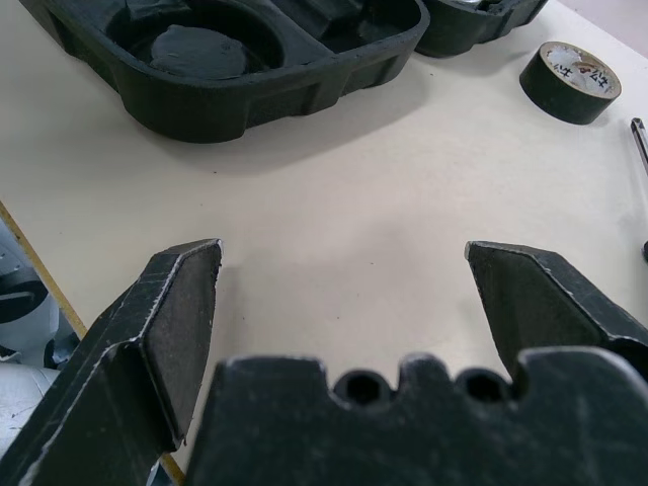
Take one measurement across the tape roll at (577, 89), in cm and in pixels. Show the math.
Physical size ~ 4.9 cm
Opposite edges: (533, 57), (605, 109)
Apparent size = sqrt((605 - 533)**2 + (109 - 57)**2) = 89 px
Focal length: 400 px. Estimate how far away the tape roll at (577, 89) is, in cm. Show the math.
Depth = focal length * physical size / apparent size = 400 * 4.9 / 89 = 22.0 cm
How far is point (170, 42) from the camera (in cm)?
14.1
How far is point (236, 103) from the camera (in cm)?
12.7
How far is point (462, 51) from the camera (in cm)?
22.1
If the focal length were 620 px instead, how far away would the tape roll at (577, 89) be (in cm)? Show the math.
Depth = focal length * physical size / apparent size = 620 * 4.9 / 89 = 34.1 cm
